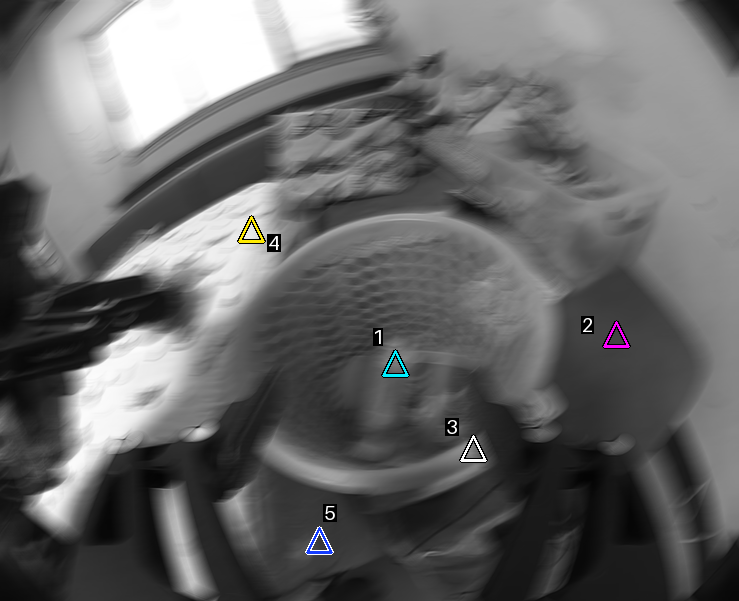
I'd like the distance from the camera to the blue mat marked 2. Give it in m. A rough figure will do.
0.41 m

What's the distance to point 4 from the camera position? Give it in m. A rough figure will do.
0.40 m

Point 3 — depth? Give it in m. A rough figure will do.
0.13 m

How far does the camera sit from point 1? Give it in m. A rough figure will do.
0.35 m

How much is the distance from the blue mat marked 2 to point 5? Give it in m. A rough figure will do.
0.60 m

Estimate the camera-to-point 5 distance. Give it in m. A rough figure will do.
0.19 m

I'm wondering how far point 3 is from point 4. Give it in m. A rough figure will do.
0.40 m

